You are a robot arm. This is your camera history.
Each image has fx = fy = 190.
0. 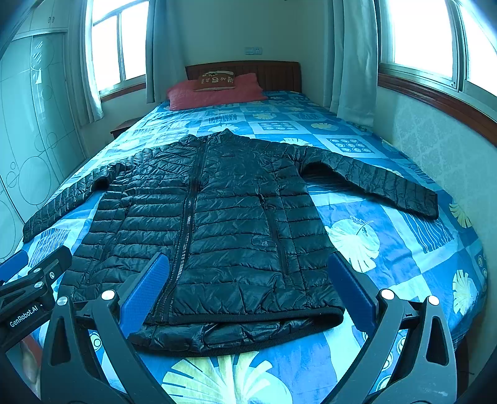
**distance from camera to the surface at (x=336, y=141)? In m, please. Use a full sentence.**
The camera is separated from the surface at (x=336, y=141) by 0.673 metres.

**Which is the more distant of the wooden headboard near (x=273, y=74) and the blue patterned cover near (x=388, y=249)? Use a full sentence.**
When the wooden headboard near (x=273, y=74) and the blue patterned cover near (x=388, y=249) are compared by camera distance, the farther is the wooden headboard.

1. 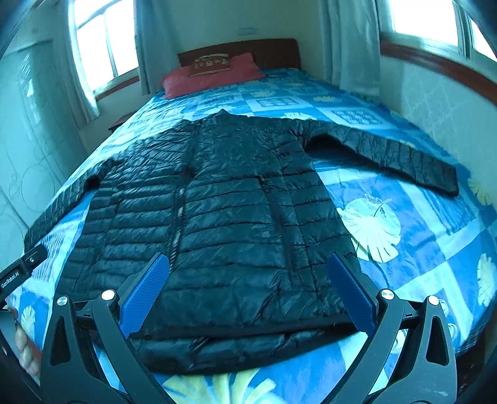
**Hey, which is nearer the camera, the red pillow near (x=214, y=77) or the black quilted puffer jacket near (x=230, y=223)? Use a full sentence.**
The nearer to the camera, of the red pillow near (x=214, y=77) and the black quilted puffer jacket near (x=230, y=223), is the black quilted puffer jacket.

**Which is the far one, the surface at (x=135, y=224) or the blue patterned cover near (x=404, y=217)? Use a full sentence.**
When the surface at (x=135, y=224) and the blue patterned cover near (x=404, y=217) are compared by camera distance, the farther is the surface at (x=135, y=224).

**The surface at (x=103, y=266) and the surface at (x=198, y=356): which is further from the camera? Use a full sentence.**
Ranking the surface at (x=103, y=266) and the surface at (x=198, y=356) by depth, the farther comes out as the surface at (x=103, y=266).

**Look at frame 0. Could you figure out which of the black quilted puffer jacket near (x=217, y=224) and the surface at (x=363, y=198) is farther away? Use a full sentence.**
Seen from the camera, of the black quilted puffer jacket near (x=217, y=224) and the surface at (x=363, y=198) the further one is the surface at (x=363, y=198).

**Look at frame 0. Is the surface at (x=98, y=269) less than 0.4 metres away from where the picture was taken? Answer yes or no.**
yes

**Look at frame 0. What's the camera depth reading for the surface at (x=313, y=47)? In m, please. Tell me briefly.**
The camera depth at the surface at (x=313, y=47) is 1.102 metres.

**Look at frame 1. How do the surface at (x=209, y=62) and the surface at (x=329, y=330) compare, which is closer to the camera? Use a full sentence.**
The nearer to the camera, of the surface at (x=209, y=62) and the surface at (x=329, y=330), is the surface at (x=329, y=330).

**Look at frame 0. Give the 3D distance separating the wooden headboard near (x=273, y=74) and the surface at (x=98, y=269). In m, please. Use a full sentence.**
The distance separating the wooden headboard near (x=273, y=74) and the surface at (x=98, y=269) is roughly 1.956 metres.

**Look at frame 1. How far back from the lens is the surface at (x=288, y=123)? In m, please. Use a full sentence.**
The surface at (x=288, y=123) appears at a camera distance of 0.507 metres.

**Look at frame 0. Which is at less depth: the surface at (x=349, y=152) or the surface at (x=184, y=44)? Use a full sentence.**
Of the surface at (x=349, y=152) and the surface at (x=184, y=44), the shallower in depth is the surface at (x=349, y=152).

